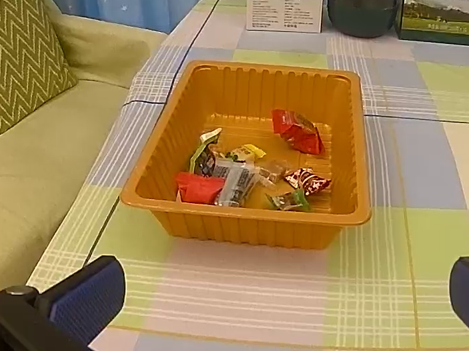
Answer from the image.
**Question:** the spot where the red packet at column 295, row 128 is: what camera-relative move (left/right, up/down, forward/back) gets the orange plastic tray at column 228, row 95 there? [mm] Roughly is fine.
**Answer:** Right 83 millimetres, down 44 millimetres, back 64 millimetres

**Question:** Is the orange plastic tray at column 228, row 95 less broad than 300 millimetres? Yes or no?
**Answer:** Yes

